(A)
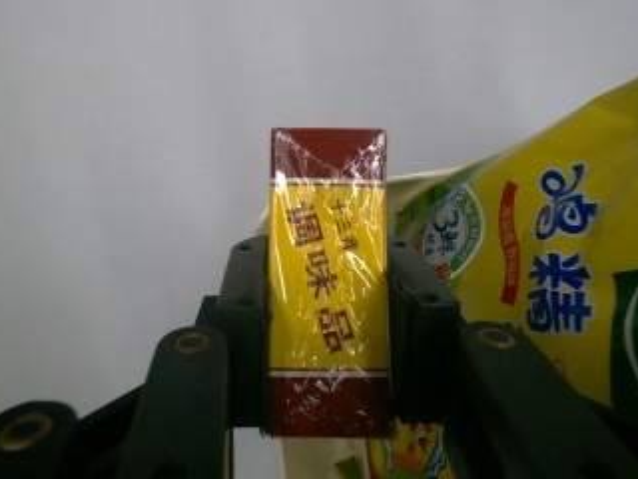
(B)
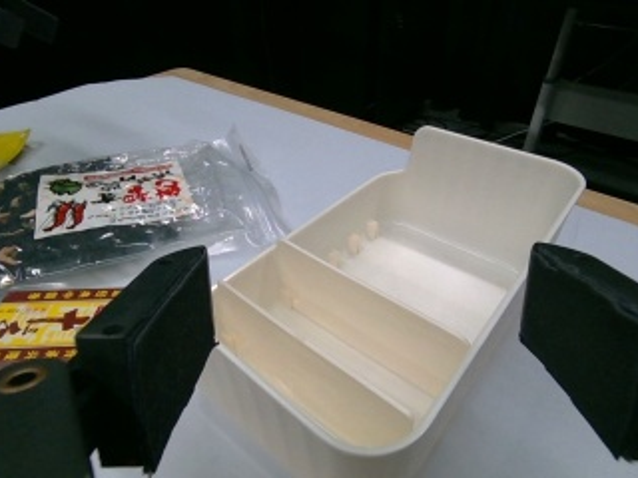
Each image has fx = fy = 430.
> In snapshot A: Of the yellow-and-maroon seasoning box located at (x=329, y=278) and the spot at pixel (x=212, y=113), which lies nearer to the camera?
The yellow-and-maroon seasoning box located at (x=329, y=278)
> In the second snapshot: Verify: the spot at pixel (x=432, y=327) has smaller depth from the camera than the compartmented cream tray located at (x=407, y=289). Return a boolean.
True
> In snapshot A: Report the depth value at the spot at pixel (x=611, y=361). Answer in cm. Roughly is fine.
9 cm
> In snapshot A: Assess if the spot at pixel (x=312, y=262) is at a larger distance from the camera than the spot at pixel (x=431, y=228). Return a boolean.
False
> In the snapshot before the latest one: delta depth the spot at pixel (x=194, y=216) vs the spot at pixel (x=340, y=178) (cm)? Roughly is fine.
15 cm
